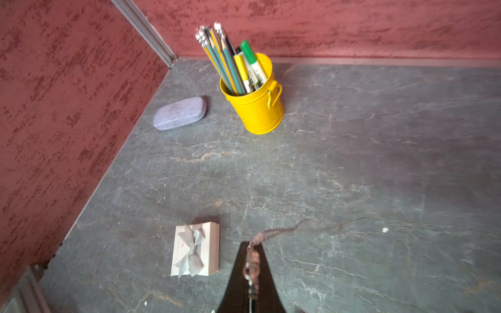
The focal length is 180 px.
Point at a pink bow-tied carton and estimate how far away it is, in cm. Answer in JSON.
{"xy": [195, 254], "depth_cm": 28.5}
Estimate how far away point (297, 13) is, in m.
0.352
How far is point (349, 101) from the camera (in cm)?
33.5
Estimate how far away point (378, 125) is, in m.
0.299
